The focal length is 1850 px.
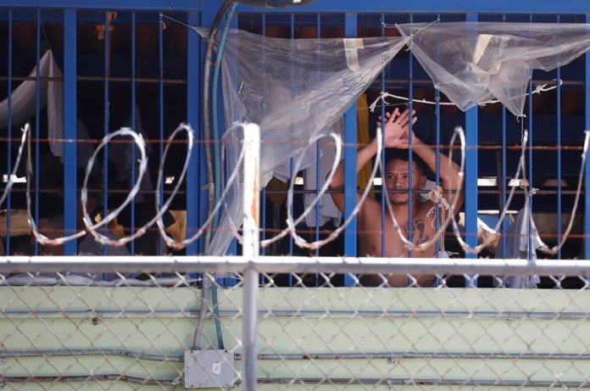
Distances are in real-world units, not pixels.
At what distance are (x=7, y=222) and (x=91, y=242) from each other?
2.76 feet

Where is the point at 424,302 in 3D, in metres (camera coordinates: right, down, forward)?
(0.75, 0.62, 10.70)

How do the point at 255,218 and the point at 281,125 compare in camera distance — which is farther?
the point at 281,125

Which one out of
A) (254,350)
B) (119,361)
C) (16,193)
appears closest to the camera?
(254,350)

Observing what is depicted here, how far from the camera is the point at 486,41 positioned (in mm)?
11195

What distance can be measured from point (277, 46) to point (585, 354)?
2663 mm

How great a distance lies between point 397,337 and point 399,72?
3.53 m

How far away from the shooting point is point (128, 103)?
13.9 m

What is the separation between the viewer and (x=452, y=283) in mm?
12844

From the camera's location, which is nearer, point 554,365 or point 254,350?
point 254,350

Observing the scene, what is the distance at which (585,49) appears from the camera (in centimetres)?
1113

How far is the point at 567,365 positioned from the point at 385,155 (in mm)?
2428

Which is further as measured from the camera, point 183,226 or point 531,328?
point 183,226

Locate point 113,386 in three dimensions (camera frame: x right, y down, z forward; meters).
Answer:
(-1.03, 1.08, 10.50)

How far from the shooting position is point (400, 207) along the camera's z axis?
1290cm

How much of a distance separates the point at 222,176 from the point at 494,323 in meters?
1.82

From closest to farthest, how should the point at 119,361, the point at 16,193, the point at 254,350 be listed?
the point at 254,350
the point at 119,361
the point at 16,193

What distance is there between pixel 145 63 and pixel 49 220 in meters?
2.09

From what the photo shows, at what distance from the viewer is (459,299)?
35.1 feet

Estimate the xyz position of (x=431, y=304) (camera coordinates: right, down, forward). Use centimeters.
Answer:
(79, 63, 1067)

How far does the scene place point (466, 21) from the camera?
11336 millimetres

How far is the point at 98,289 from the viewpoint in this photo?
1065 centimetres

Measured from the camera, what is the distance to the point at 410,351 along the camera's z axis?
10.5 m
